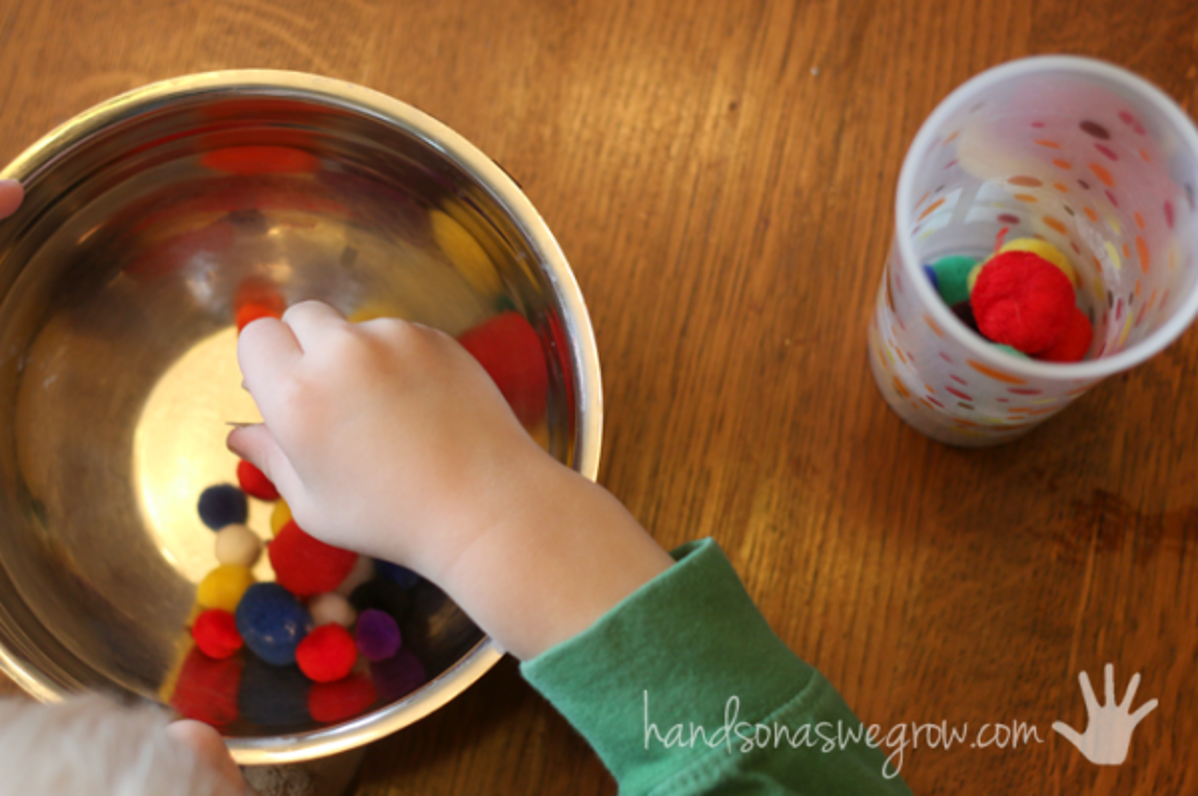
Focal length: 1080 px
Could you tell me how far apart the yellow pom pom at pixel [1043, 252] and the blue pom pom at pixel [272, 623] really are (m)? Reply in plain English.
That's roughly 0.205 metres.
What distance is the yellow pom pom at pixel [1043, 252] from the camera at (m)? Reply in plain English.
Roughly 0.249 metres from the viewpoint.
In this photo, does the blue pom pom at pixel [272, 623] lie less than 0.46 metres from the point the shot was taken from? Yes or no?
Yes
Find the depth of the surface at [765, 44]. (Unit: m) Reply in plain English.
About 0.284 metres.
